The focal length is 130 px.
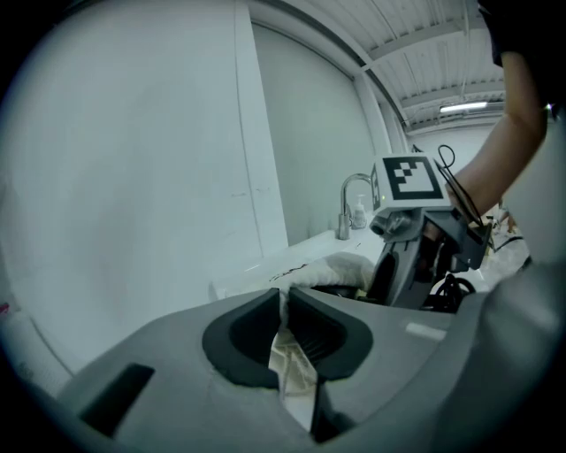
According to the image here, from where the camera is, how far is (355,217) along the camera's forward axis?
621 millimetres

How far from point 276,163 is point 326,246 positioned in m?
0.433

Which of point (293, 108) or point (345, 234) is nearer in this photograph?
point (345, 234)

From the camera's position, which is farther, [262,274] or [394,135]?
[394,135]

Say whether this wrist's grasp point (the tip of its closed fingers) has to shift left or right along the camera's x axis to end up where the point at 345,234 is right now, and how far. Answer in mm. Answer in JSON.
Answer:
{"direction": "right", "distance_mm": 249}

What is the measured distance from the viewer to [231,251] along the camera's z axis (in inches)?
13.08

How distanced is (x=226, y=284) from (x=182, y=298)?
0.403 ft

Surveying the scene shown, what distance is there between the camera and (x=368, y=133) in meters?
1.277

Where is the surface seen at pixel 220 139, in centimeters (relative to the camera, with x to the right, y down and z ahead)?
(-16.6, -22.3, 29.8)

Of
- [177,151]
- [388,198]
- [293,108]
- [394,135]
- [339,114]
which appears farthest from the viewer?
[394,135]

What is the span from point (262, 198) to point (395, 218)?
1.059 ft

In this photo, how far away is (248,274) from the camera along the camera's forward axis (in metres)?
0.336

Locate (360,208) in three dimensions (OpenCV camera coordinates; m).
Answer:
(0.380, -0.078, 0.610)

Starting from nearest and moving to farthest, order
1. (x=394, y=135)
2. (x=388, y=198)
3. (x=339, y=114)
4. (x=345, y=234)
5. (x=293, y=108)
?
1. (x=388, y=198)
2. (x=345, y=234)
3. (x=293, y=108)
4. (x=339, y=114)
5. (x=394, y=135)

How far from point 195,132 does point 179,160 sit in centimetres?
8.5

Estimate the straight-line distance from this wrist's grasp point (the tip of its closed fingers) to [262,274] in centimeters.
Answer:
24.7

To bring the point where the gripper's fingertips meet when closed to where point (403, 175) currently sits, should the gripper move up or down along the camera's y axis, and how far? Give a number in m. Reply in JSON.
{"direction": "up", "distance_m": 0.102}

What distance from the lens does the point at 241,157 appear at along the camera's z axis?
0.334 m

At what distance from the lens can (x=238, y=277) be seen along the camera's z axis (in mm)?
328

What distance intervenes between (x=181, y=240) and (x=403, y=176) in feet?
1.316

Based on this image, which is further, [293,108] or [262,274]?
[293,108]

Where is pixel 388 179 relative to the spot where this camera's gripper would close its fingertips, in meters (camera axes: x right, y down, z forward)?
(0.097, -0.099, 0.000)

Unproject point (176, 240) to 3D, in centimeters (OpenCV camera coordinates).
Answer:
(-24.7, 3.7, 25.9)

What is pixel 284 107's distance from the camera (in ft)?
1.975

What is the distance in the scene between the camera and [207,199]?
0.294 metres

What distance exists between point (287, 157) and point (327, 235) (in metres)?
0.427

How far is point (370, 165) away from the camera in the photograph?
1244mm
